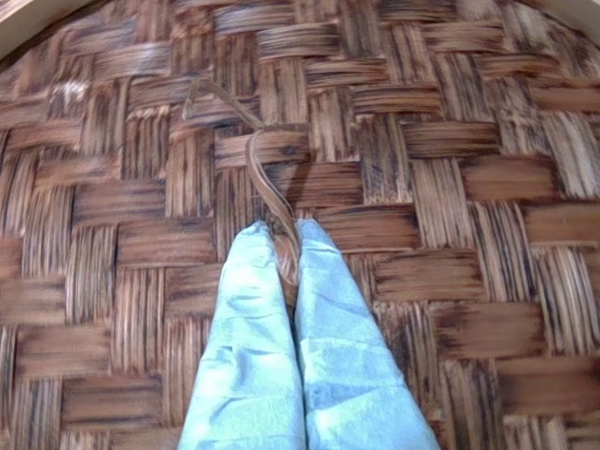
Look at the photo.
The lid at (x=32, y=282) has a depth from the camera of 14.8 cm.
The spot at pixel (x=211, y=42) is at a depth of 18.7 cm.
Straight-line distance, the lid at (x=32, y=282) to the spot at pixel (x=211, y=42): 10.0 cm.
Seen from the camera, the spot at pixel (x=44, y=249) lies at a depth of 15.3 cm.
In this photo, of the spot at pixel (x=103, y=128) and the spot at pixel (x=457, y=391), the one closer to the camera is the spot at pixel (x=457, y=391).
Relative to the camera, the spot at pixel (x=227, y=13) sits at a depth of 19.3 cm.
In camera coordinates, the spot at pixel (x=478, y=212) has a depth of 15.8 cm.
